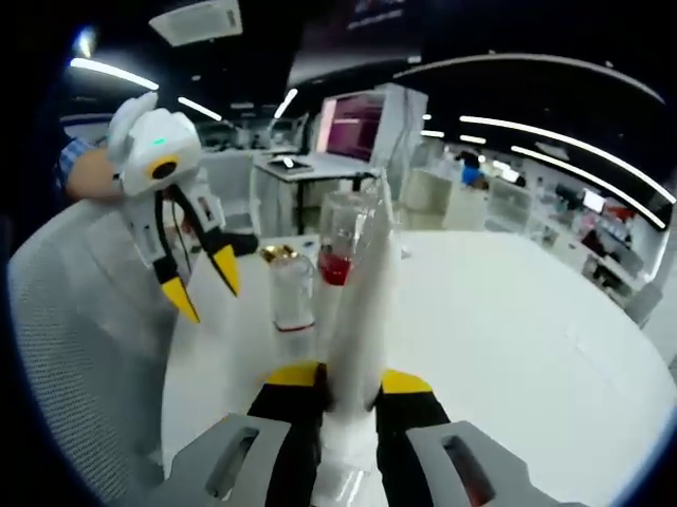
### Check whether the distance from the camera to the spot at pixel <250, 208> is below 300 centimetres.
yes

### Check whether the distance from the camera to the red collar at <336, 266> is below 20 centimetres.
yes

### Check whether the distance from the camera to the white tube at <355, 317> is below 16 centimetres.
yes

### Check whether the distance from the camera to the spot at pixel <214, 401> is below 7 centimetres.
no

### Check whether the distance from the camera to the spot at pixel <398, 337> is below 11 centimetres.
no

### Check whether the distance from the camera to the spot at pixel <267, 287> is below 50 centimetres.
yes

